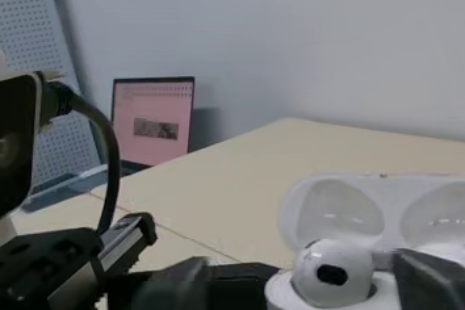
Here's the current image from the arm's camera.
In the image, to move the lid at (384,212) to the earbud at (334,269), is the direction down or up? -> down
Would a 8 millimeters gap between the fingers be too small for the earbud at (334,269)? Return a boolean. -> True
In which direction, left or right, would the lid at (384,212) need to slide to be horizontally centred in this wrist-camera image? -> left
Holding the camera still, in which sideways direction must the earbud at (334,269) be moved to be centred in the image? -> left
